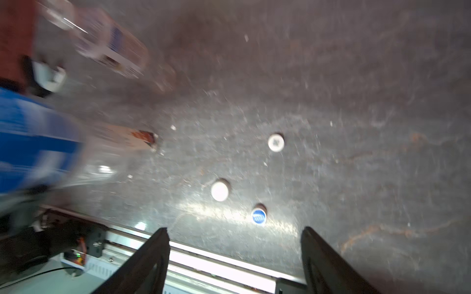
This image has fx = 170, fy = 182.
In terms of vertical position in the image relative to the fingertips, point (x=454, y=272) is further down.
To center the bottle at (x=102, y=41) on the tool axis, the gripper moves 17.5 centimetres to the left and 10.4 centimetres up.
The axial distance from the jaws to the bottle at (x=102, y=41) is 18.7 centimetres.
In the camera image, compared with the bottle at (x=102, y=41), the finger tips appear lower.
